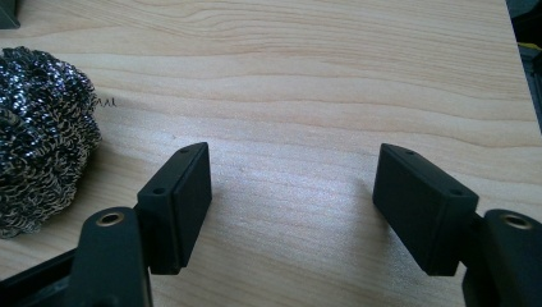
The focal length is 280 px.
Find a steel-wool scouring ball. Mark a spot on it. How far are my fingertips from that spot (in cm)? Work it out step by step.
Where the fingertips would meet: pixel (292, 169), depth: about 11.2 cm
Steel-wool scouring ball: pixel (50, 132), depth: about 7.9 cm
Ahead = object depth - fingertip depth = 7.9 - 11.2 = -3.3 cm
Right of the fingertips: about -7.2 cm
Down from the fingertips: about -1.3 cm
Distance = sqrt(ahead^2 + right^2 + down^2) = sqrt((-3.3)^2 + (-7.2)^2 + (-1.3)^2) = 8.0 cm
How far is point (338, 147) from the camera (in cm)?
11.8
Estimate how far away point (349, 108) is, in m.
0.128
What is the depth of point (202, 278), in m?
0.094
